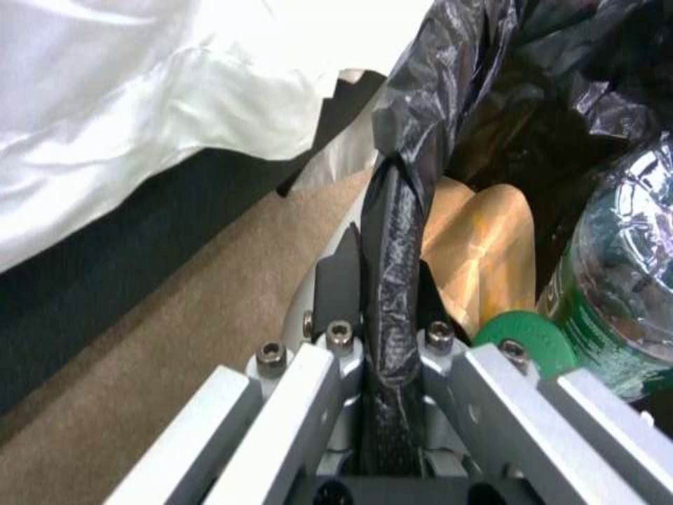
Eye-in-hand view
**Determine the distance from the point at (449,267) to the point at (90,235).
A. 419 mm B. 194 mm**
B

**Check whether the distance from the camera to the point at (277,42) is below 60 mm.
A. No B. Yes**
A

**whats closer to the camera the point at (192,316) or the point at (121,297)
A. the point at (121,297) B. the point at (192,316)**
A

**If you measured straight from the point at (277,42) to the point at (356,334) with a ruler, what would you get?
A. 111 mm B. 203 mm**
A

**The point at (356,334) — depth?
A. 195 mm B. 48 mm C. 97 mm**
C

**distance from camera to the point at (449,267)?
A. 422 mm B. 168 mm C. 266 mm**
B

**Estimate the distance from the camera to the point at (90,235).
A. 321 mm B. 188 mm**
B

